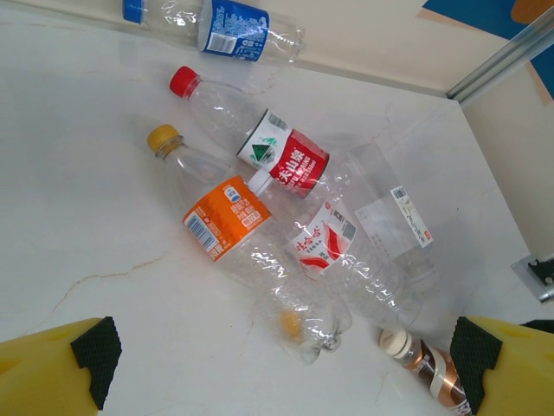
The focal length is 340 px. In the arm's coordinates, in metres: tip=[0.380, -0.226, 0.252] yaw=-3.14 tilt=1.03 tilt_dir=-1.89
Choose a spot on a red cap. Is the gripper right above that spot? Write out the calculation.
Red cap: pixel (185, 80)
Where the gripper would land: (151, 374)
Error right in the picture ≈ -0.020 m (as if seen from straight overhead; perspective puts the point's pixel right of the landing spot)
Error up in the picture ≈ 0.279 m
Picture right, in the arm's axes = (cos(yaw), sin(yaw)) = (cos(-3.14), sin(-3.14)) = (-1.000, -0.002)
Picture up, in the arm's axes = (-sin(yaw), cos(yaw)) = (0.002, -1.000)
Move = error right * picture right + error up * picture up = -0.020 * (-1.000, -0.002) + 0.279 * (0.002, -1.000) = (0.021, -0.279) m
Goal = tip + move = (0.380, -0.226) + (0.021, -0.279) = (0.401, -0.505) m
Distance to move = sqrt(0.021^2 + (-0.279)^2) = 0.280 m
Lined up (within 0.02 m)? 0.280 >= 0.02, so no
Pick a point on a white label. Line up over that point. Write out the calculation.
White label: pixel (325, 238)
Where the gripper would land: (151, 374)
Error right in the picture ≈ 0.136 m
Error up in the picture ≈ 0.122 m
Picture right, in the arm's axes = (cos(yaw), sin(yaw)) = (cos(-3.14), sin(-3.14)) = (-1.000, -0.002)
Picture up, in the arm's axes = (-sin(yaw), cos(yaw)) = (0.002, -1.000)
Move = error right * picture right + error up * picture up = 0.136 * (-1.000, -0.002) + 0.122 * (0.002, -1.000) = (-0.136, -0.122) m
Goal = tip + move = (0.380, -0.226) + (-0.136, -0.122) = (0.244, -0.348) m
Distance to move = sqrt((-0.136)^2 + (-0.122)^2) = 0.183 m
Lined up before moving (within 0.02 m)? 0.183 >= 0.02, so no
